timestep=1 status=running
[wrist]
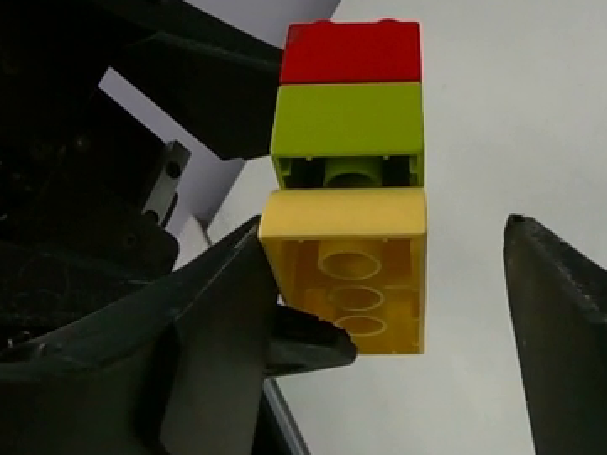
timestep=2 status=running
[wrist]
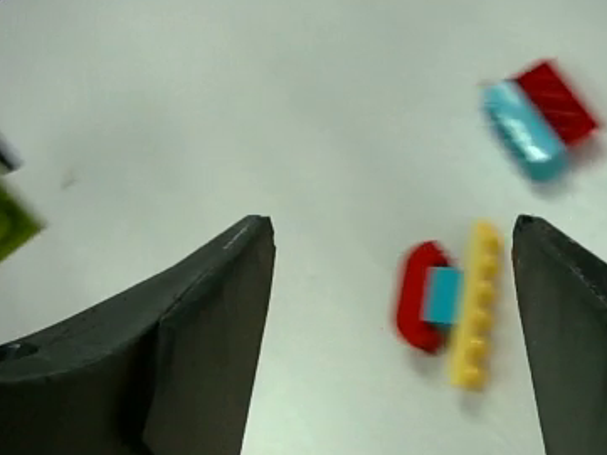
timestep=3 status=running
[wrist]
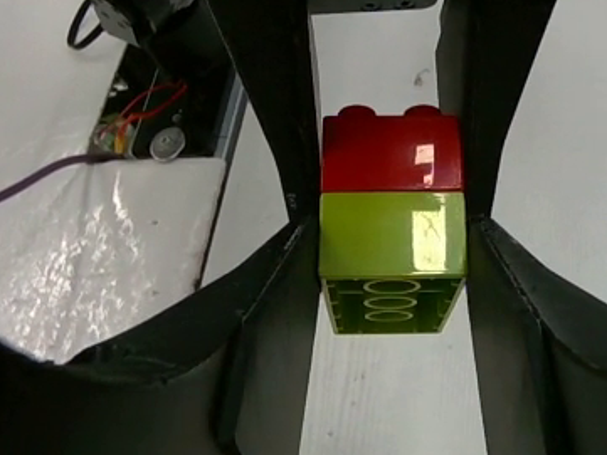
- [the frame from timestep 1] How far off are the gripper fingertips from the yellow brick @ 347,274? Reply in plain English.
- The yellow brick @ 347,274 lies roughly 1.9 centimetres from the fingertips.
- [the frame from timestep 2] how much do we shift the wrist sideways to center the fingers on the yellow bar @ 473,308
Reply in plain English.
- To be in line with the yellow bar @ 473,308, the fingertips should slide 4.5 centimetres right.
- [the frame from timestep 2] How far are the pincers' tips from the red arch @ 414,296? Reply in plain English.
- Distance from the claw tips to the red arch @ 414,296 is estimated at 24.5 centimetres.
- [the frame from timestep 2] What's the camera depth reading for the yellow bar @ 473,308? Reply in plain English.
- The distance between the lens and the yellow bar @ 473,308 is 37.0 centimetres.
